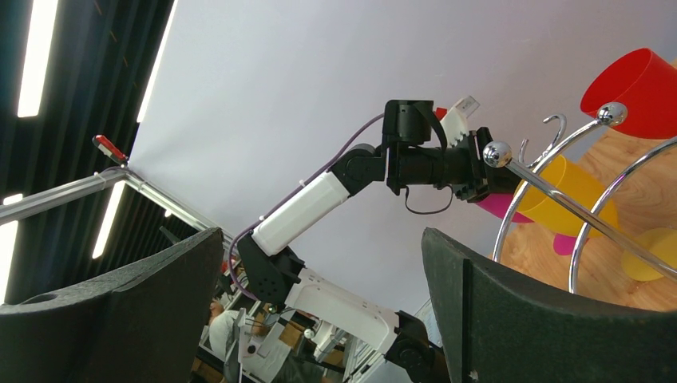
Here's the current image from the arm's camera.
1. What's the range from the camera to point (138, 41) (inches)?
It's 90.4 inches away.
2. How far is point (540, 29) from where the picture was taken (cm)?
That's 66.5 centimetres.
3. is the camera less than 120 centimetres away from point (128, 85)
No.
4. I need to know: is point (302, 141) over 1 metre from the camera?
No.
